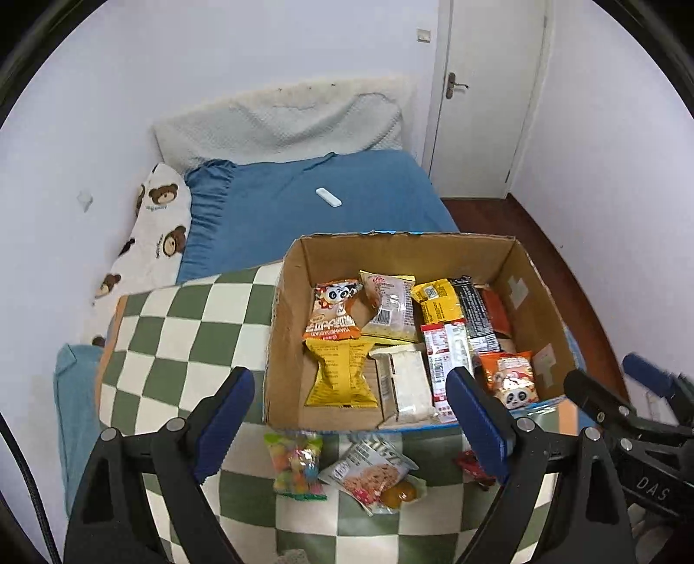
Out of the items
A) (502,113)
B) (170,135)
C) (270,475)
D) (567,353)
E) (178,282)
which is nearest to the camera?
(567,353)

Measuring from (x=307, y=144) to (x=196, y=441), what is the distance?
1560 mm

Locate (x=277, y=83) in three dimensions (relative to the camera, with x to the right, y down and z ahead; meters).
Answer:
(-0.377, -1.117, 1.065)

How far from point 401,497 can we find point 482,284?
35.0 centimetres

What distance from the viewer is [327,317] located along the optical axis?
357mm

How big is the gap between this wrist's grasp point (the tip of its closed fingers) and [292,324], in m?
0.206

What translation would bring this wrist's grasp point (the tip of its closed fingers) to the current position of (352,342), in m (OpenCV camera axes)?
(0.005, 0.025, 0.197)

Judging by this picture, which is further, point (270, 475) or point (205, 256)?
point (205, 256)

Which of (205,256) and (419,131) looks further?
(419,131)

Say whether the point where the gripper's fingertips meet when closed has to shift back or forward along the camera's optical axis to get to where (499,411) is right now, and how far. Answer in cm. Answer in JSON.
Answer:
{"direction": "back", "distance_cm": 5.4}

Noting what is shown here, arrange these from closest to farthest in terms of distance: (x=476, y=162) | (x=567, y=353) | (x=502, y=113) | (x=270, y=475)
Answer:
(x=567, y=353) < (x=270, y=475) < (x=502, y=113) < (x=476, y=162)

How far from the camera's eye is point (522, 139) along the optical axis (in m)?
1.457

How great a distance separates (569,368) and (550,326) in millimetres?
65

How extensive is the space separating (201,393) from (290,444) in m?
0.147

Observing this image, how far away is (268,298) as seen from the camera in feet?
1.349

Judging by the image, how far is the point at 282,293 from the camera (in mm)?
304

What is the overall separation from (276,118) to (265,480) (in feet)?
4.989

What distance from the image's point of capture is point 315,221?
1053mm

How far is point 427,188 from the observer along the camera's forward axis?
1184 mm

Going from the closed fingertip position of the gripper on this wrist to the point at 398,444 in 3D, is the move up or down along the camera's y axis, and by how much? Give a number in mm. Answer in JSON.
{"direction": "down", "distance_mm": 146}

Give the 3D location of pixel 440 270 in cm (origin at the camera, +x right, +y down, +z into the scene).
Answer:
(14.1, -3.7, 39.6)

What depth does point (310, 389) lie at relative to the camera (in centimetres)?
32.3

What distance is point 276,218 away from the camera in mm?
1063

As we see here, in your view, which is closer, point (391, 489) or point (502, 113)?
point (391, 489)

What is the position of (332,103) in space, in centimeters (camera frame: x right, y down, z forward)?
(-8.5, -102.2, 117.4)

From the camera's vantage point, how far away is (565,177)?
1.252 m

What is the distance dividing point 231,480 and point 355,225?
0.945 meters
